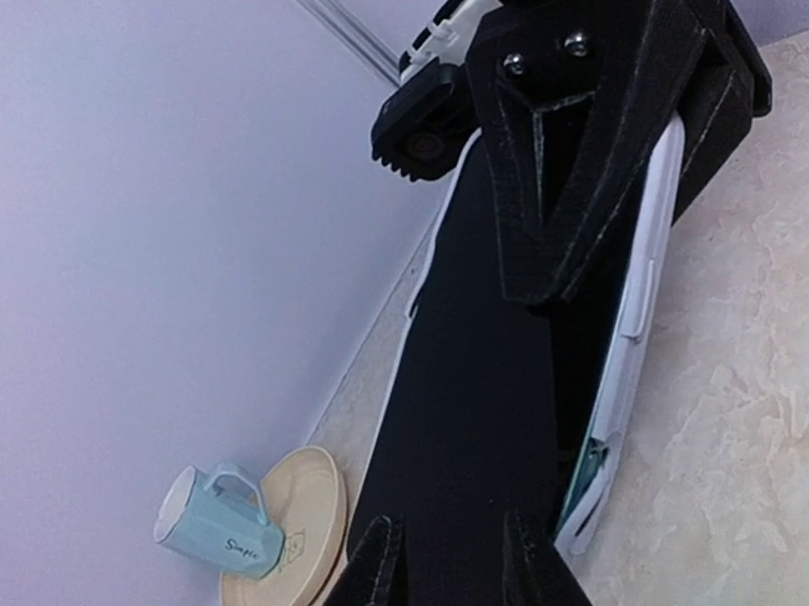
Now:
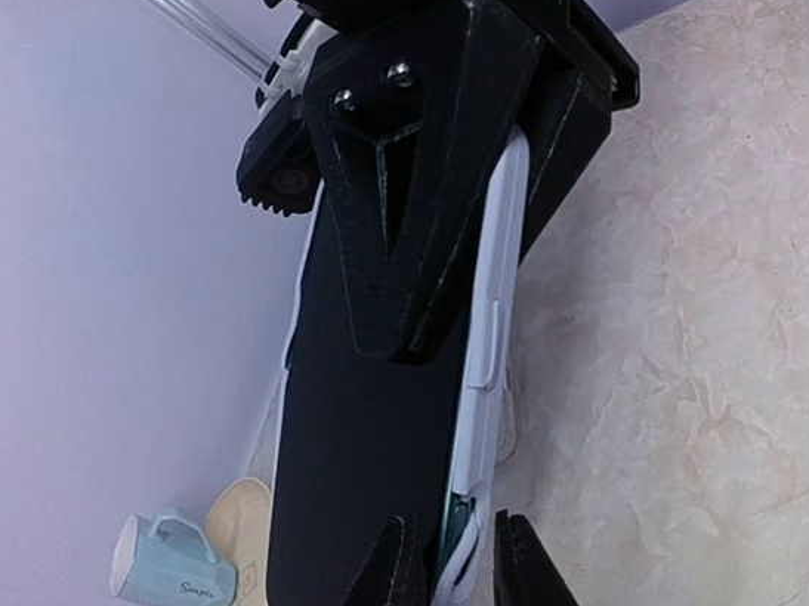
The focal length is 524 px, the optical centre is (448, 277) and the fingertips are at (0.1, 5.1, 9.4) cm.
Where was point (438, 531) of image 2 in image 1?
[569, 478]
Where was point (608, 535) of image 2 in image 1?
[677, 540]
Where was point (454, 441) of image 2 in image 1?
[599, 386]
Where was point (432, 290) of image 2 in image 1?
[591, 243]
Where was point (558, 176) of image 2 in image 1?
[705, 167]
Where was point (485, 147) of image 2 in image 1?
[654, 118]
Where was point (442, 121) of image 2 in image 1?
[619, 88]
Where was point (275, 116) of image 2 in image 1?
[421, 79]
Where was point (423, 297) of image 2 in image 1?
[583, 249]
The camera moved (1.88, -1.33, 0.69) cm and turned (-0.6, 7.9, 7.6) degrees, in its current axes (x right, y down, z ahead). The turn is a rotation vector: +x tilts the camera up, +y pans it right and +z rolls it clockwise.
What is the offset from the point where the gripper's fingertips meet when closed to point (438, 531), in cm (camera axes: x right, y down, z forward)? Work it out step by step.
Match in image 1: (569, 478)
Lens distortion: too large to triangulate
Depth by eye ≈ 9.5 cm
Right of the camera ≈ -0.2 cm
Down from the camera ≈ 5.0 cm
Offset = (right, down, depth) - fingertips = (-0.2, 5.0, 9.5) - (0.1, 5.1, 9.4) = (-0.3, -0.1, 0.1) cm
Would the fingertips close on that exact spot? yes
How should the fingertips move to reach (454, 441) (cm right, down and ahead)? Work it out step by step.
Match in image 1: (599, 386)
Lens distortion: too large to triangulate
Depth by eye ≈ 9.9 cm
Right of the camera = (x - centre x) * depth / focal length = (454 - 448) * 9.9 / 524 = 0.1 cm
Down from the camera = (y - centre y) * depth / focal length = (441 - 277) * 9.9 / 524 = 3.1 cm
Offset = (right, down, depth) - fingertips = (0.1, 3.1, 9.9) - (0.1, 5.1, 9.4) = (0.0, -2.0, 0.5) cm
Would the fingertips close on that exact spot? maybe
